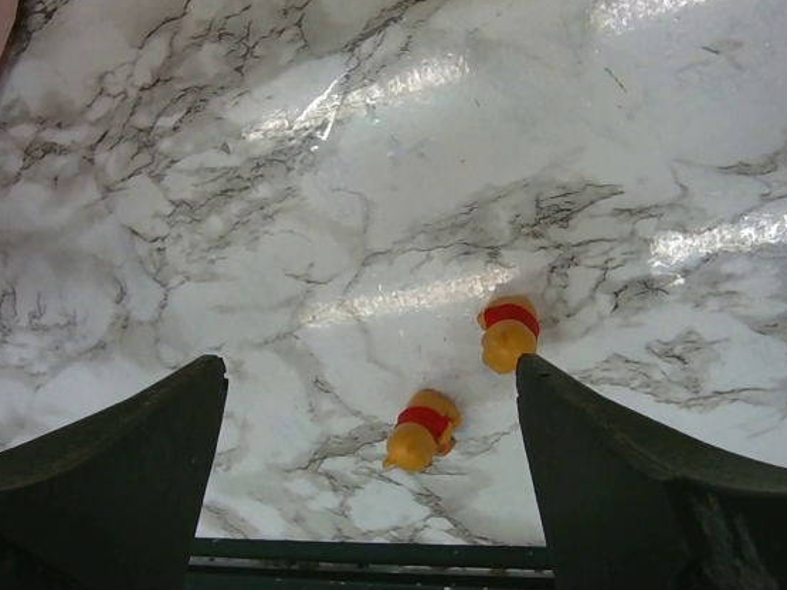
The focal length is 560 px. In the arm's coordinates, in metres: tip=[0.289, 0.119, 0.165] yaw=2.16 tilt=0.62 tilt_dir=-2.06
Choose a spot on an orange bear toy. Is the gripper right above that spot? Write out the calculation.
Orange bear toy: at (420, 438)
Where the gripper would land: (473, 240)
Offset right in the image ≈ -0.017 m
Offset up in the image ≈ -0.099 m
Image right, in the arm's axes = (cos(yaw), sin(yaw)) = (cos(2.16), sin(2.16)) = (-0.556, 0.831)
Image up, in the arm's axes = (-sin(yaw), cos(yaw)) = (-0.831, -0.556)
Move = offset right × image right + offset up × image up = -0.017 × (-0.556, 0.831) + (-0.099) × (-0.831, -0.556) = (0.092, 0.041) m
New position = tip + move = (0.289, 0.119) + (0.092, 0.041) = (0.381, 0.160) m
Distance to move = √(0.092² + 0.041²) = 0.101 m
Lined up (within 0.02 m)? 0.101 ≥ 0.02, so no
